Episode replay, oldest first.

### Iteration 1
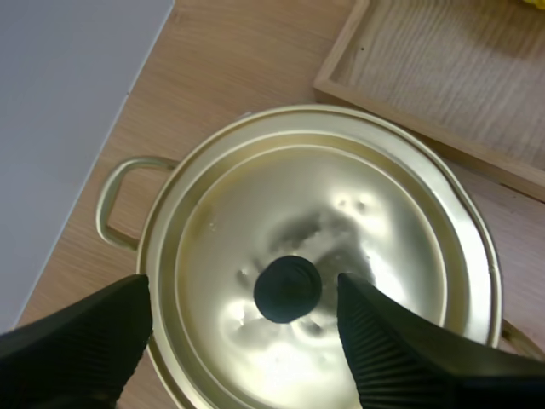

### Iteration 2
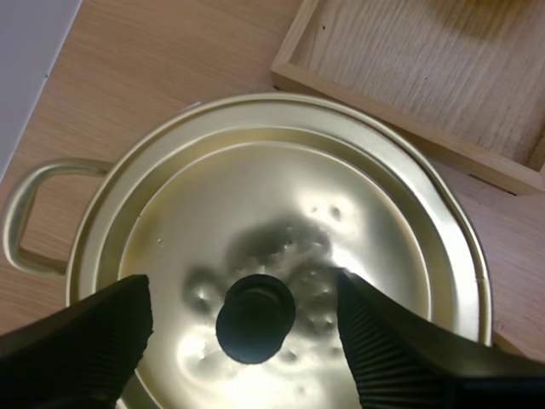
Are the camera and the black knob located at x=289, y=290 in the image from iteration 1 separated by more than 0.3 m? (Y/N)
N
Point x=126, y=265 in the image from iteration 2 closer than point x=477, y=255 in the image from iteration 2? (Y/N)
N
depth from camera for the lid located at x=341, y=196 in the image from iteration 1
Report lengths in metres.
Depth: 0.15 m.
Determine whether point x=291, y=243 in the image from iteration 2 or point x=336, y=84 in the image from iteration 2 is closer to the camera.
Point x=291, y=243 in the image from iteration 2 is the nearer one.
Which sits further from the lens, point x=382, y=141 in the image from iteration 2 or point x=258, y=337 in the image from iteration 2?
point x=382, y=141 in the image from iteration 2
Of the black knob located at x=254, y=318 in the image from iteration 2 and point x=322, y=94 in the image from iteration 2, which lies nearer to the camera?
The nearer one is the black knob located at x=254, y=318 in the image from iteration 2.
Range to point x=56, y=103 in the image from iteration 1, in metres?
0.22 m or so.
